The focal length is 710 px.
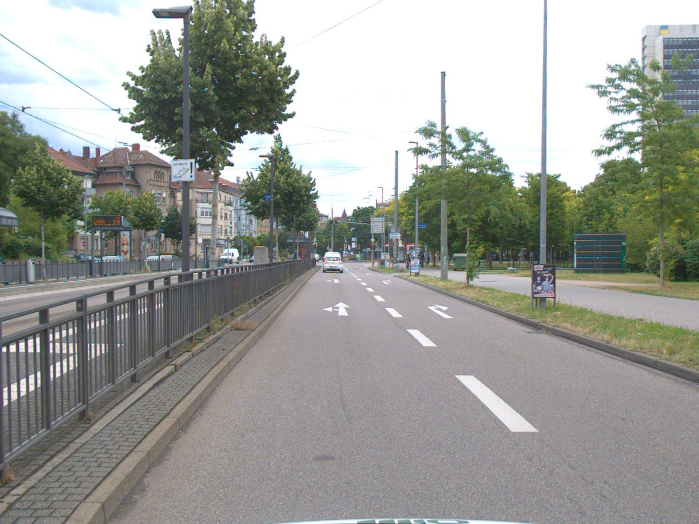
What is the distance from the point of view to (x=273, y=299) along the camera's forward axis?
20552mm

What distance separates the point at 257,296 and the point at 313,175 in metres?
15.9

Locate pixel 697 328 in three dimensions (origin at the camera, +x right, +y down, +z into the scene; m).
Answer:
(6.28, 1.14, 12.55)

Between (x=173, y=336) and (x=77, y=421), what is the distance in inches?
119

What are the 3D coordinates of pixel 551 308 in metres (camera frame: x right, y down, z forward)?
(5.35, 1.17, 18.54)

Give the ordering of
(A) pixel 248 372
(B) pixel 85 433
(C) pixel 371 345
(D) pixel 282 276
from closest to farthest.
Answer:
(B) pixel 85 433, (A) pixel 248 372, (C) pixel 371 345, (D) pixel 282 276

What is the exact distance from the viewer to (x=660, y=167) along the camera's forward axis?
980 inches

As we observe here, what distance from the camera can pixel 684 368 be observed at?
946 cm

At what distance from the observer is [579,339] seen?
13.4m

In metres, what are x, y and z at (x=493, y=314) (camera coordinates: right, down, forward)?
(3.86, 1.35, 18.84)

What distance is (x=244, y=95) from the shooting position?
13.8 m

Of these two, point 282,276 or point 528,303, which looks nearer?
point 528,303

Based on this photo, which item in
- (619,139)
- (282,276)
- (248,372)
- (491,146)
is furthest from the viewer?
(491,146)

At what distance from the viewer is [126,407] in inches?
240

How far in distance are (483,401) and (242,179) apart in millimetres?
27405

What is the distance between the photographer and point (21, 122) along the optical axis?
159 feet

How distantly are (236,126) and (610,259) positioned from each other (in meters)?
37.7

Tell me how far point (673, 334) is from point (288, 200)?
24.0m

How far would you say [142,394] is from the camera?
661 centimetres

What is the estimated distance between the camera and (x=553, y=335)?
46.5ft

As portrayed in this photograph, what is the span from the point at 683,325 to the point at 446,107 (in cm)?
2787

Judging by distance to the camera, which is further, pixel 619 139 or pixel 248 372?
pixel 619 139

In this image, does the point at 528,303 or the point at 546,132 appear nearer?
the point at 546,132
